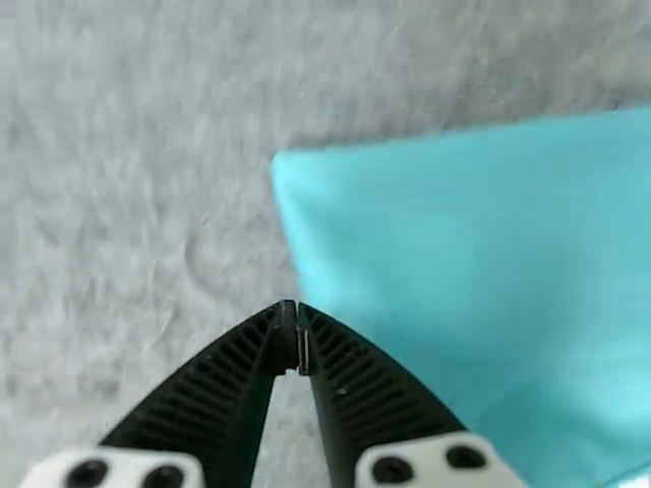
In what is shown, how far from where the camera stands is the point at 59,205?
159mm

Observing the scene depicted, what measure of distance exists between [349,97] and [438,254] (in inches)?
2.40

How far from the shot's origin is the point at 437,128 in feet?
0.515

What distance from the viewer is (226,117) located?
0.504 ft

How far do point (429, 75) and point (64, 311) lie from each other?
6.00 inches

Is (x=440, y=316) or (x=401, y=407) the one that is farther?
(x=440, y=316)

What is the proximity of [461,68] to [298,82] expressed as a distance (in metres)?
0.054

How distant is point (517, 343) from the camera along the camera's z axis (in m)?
0.160

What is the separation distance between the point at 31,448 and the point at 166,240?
0.105 meters

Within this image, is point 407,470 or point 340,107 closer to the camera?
point 407,470

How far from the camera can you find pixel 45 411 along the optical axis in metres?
0.180

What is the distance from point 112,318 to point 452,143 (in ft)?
0.444

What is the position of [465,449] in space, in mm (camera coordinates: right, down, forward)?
(25, 35, 78)

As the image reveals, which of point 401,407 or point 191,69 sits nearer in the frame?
point 401,407

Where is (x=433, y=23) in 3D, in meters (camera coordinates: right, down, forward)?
(0.039, -0.069, 0.149)

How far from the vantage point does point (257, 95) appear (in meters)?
0.152

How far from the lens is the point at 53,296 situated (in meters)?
0.167

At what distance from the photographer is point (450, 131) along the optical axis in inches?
6.19

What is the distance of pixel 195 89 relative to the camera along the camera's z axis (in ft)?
0.496

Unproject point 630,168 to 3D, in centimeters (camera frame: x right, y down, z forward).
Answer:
(10.5, -2.3, 15.3)

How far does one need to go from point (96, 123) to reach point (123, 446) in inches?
4.36
